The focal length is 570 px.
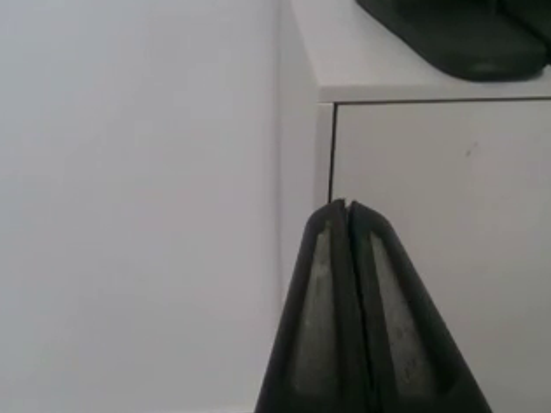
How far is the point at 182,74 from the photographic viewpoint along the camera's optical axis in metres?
0.619

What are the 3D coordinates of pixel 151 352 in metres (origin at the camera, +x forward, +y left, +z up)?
(0.843, 0.187, -0.219)

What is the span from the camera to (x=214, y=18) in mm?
592

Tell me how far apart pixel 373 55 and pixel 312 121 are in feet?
0.196

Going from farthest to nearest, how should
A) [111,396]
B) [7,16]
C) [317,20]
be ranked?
[111,396], [7,16], [317,20]

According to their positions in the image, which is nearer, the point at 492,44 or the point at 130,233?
the point at 492,44

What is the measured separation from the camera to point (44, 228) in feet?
2.323

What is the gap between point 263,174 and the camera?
68.9 cm

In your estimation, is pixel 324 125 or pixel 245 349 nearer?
pixel 324 125

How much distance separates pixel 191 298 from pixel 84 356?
0.633 feet

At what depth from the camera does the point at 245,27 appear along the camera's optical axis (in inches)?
23.50

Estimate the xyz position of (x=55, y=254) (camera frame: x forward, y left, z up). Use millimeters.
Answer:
(730, 281, -62)

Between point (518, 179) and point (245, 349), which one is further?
point (245, 349)

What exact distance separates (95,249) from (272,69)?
0.322 m

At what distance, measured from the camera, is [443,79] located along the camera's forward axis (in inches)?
12.92

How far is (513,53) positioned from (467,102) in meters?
0.037

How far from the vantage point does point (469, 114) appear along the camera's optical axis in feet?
1.101

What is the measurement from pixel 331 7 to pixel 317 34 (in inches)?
2.60

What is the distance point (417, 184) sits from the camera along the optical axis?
0.359 meters

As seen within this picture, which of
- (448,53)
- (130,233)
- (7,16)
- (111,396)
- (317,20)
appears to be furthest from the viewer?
(111,396)

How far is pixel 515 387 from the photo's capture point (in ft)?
1.672

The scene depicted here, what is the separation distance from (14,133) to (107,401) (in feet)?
1.528

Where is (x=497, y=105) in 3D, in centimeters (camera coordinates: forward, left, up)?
(33.4, -13.0, 5.9)
